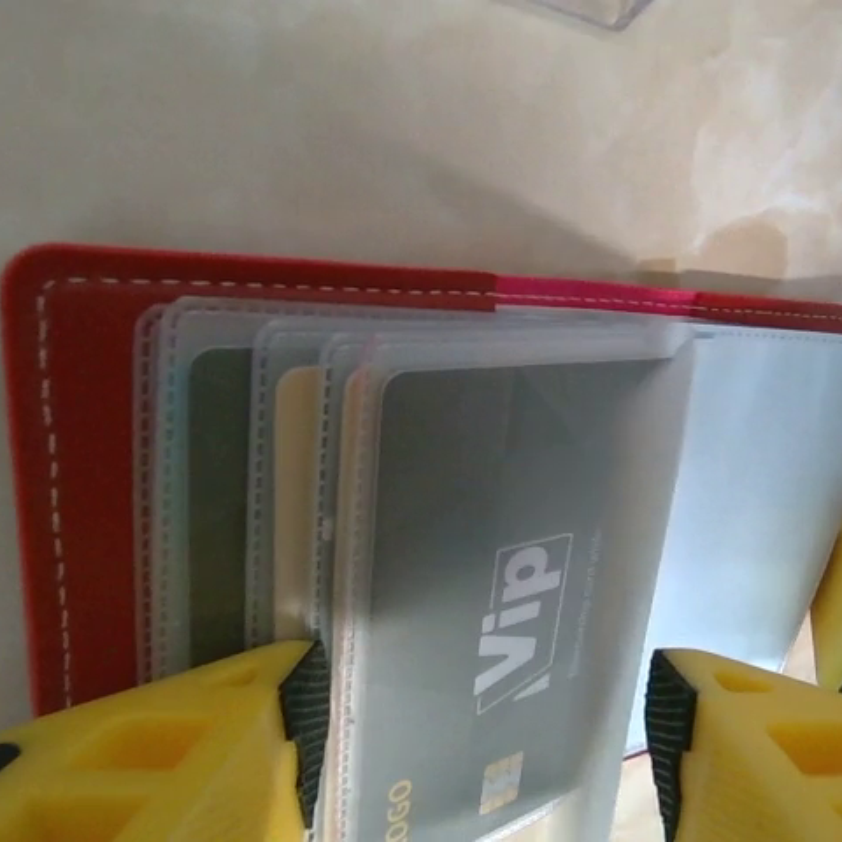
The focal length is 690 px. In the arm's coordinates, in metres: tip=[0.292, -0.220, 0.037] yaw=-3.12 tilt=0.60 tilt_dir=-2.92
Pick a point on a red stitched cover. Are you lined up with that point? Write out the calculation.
Red stitched cover: at (72, 299)
Where the gripper would land if it went straight down: (458, 646)
Offset right in the image ≈ -0.039 m
Offset up in the image ≈ 0.052 m
Image right, in the arm's axes = (cos(yaw), sin(yaw)) = (cos(-3.12), sin(-3.12)) = (-1.000, -0.022)
Image up, in the arm's axes = (-sin(yaw), cos(yaw)) = (0.022, -1.000)
Move = offset right × image right + offset up × image up = -0.039 × (-1.000, -0.022) + 0.052 × (0.022, -1.000) = (0.040, -0.051) m
Target = tip + move = (0.292, -0.220) + (0.040, -0.051) = (0.332, -0.271) m
Length of the move = √(0.040² + (-0.051)²) = 0.065 m
Lined up (within 0.02 m)? 0.065 ≥ 0.02, so no
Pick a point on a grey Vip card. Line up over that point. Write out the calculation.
Grey Vip card: at (499, 456)
Where the gripper would land if it went straight down: (458, 646)
Offset right in the image ≈ 0.006 m
Offset up in the image ≈ 0.029 m
Image right, in the arm's axes = (cos(yaw), sin(yaw)) = (cos(-3.12), sin(-3.12)) = (-1.000, -0.022)
Image up, in the arm's axes = (-sin(yaw), cos(yaw)) = (0.022, -1.000)
Move = offset right × image right + offset up × image up = 0.006 × (-1.000, -0.022) + 0.029 × (0.022, -1.000) = (-0.005, -0.029) m
Target = tip + move = (0.292, -0.220) + (-0.005, -0.029) = (0.287, -0.249) m
Length of the move = √((-0.005)² + (-0.029)²) = 0.029 m
Already lined up (within 0.02 m)? 0.029 ≥ 0.02, so no
